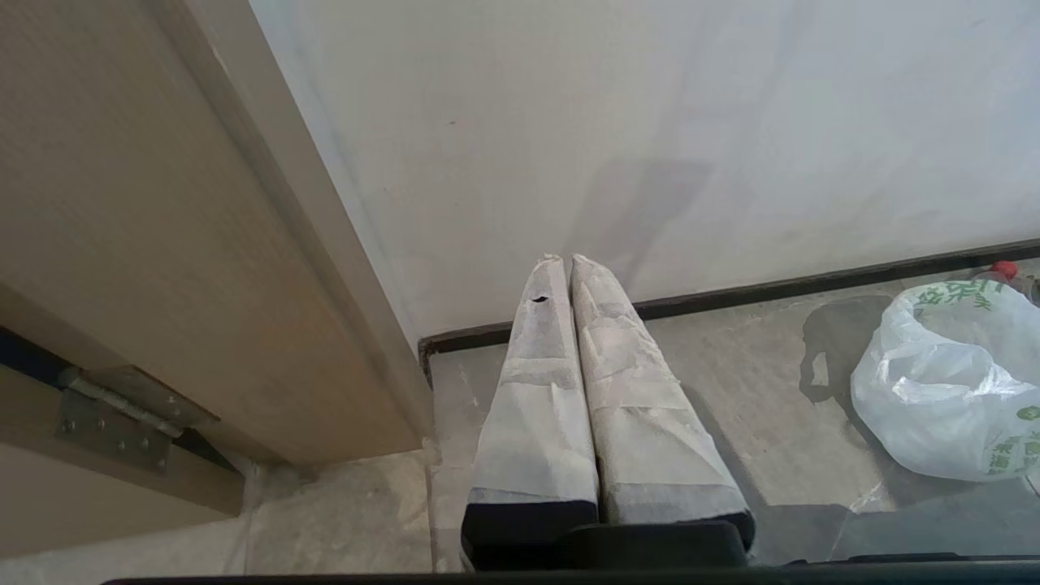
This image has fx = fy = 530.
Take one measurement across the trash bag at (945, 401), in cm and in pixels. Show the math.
Real span ≈ 25.6 cm
Opposite edges: (945, 282), (945, 477)
Span in pixels = 477 - 282 = 195 px
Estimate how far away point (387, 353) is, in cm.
53.5
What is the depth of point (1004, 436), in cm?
62.0
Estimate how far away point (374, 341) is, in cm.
49.6
